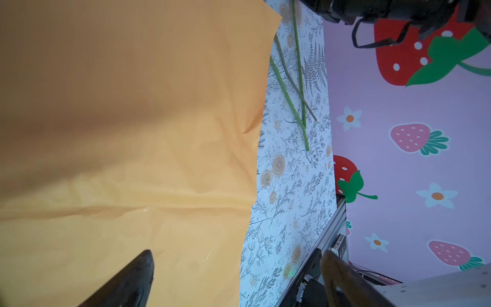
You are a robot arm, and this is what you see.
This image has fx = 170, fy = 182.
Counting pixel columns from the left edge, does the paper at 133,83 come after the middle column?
no

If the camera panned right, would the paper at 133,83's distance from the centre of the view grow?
yes

